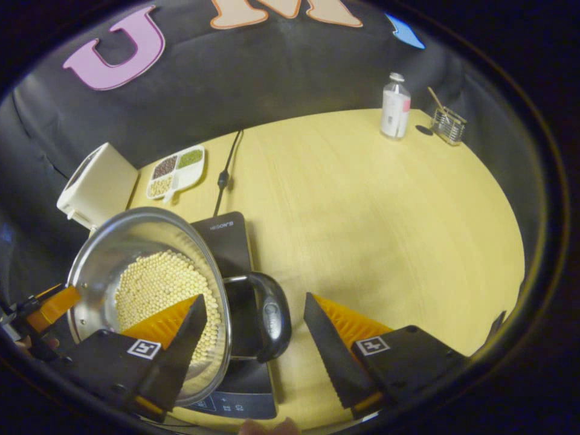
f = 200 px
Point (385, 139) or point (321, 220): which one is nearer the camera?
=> Point (321, 220) is in front.
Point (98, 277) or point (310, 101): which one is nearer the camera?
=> Point (98, 277) is in front.
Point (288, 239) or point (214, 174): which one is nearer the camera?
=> Point (288, 239) is in front.
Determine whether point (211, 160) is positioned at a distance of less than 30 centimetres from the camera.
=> Nope
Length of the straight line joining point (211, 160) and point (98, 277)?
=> It's about 35.9 centimetres.
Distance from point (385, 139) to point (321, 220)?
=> About 29.7 centimetres apart.
